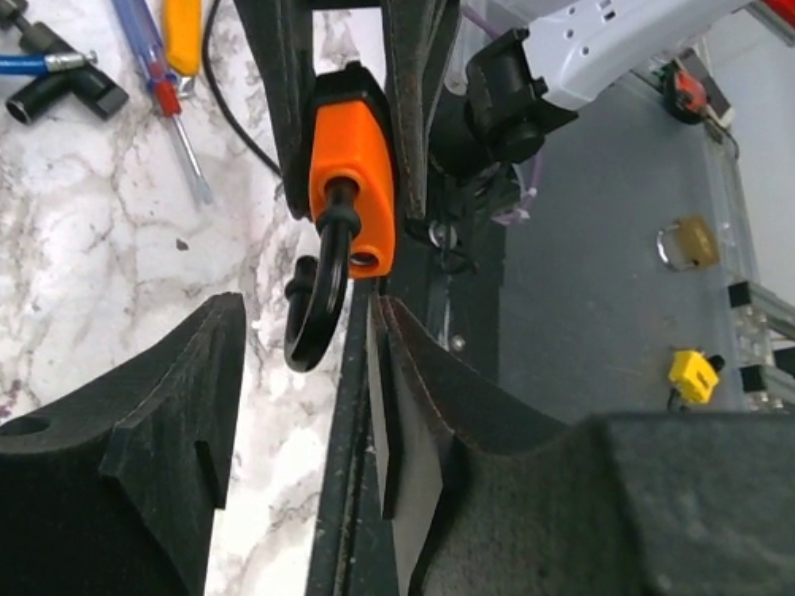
gripper approach distance the blue-handled screwdriver at x=146, y=59: 308 mm.
the blue-handled screwdriver at x=146, y=59 horizontal side vs hand: Left.
side shift to align with the shackle at x=316, y=305: Right by 3 mm.
